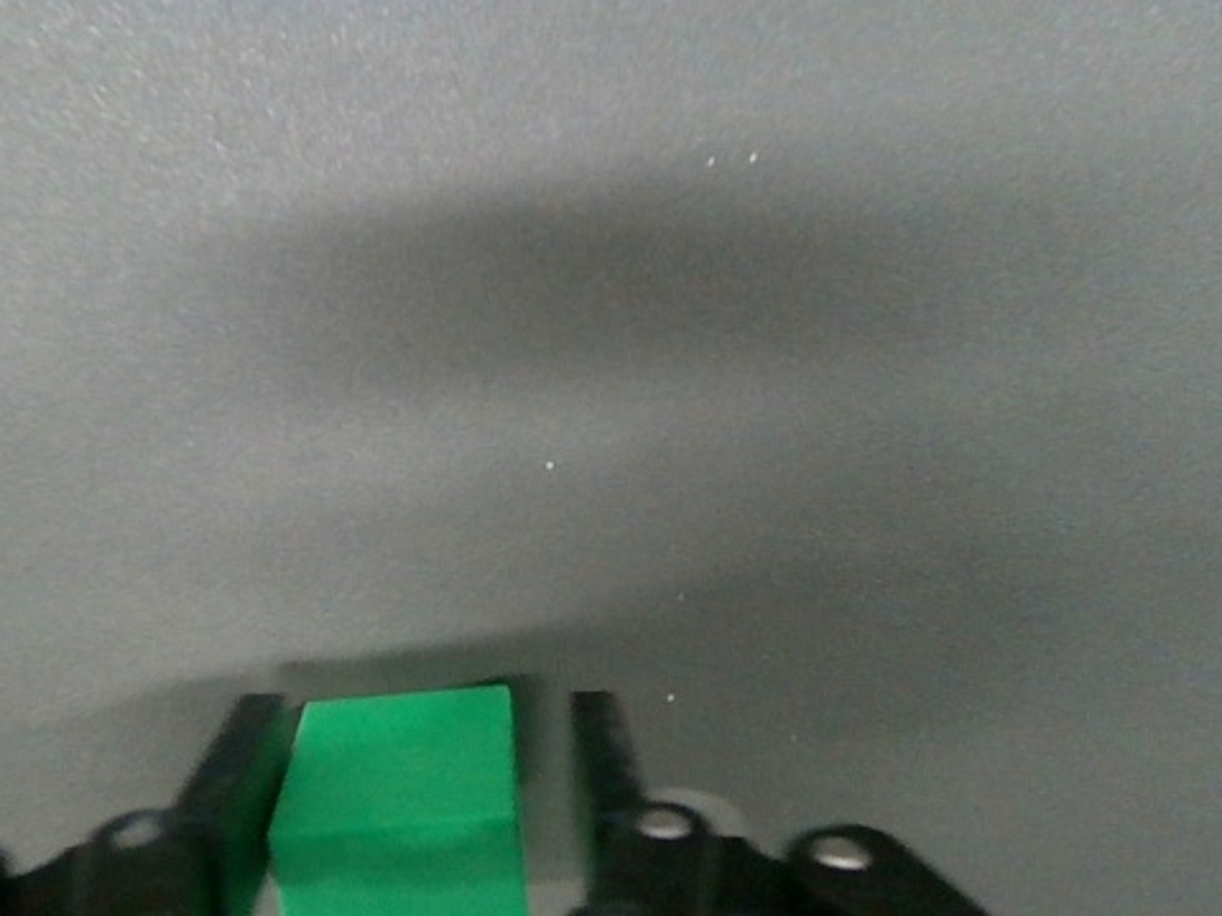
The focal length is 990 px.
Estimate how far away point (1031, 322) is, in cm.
14.7
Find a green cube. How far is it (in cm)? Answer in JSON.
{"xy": [396, 853], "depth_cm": 13.2}
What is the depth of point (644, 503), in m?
0.153
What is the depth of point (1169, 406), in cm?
15.1
